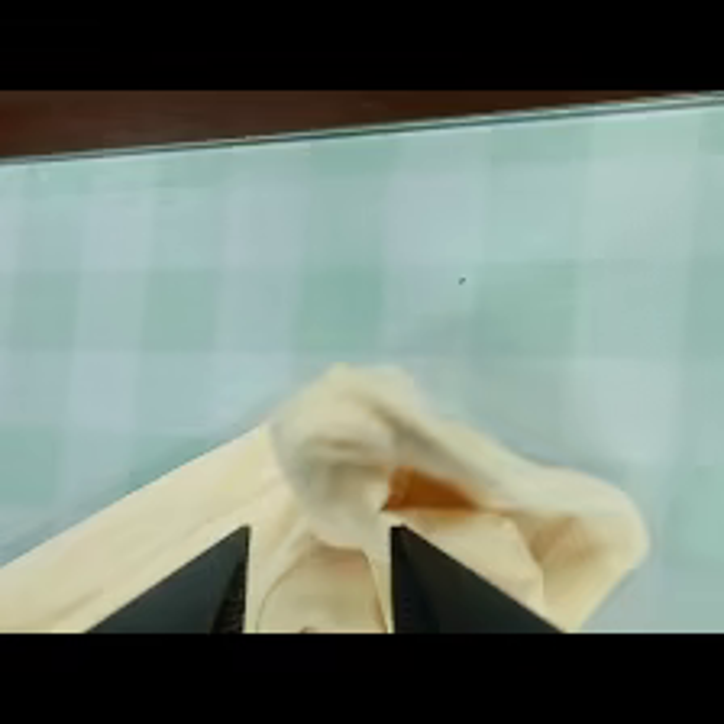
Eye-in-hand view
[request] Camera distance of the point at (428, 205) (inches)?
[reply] Roughly 12.7 inches from the viewpoint.
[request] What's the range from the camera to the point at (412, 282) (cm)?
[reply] About 32.2 centimeters from the camera.
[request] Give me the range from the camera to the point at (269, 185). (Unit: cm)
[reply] Somewhere near 34.9 centimeters.
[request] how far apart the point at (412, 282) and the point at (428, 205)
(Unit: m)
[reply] Just about 0.035 meters.
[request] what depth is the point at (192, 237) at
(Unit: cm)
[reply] Somewhere near 36.1 centimeters.
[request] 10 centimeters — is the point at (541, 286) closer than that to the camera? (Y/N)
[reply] N.
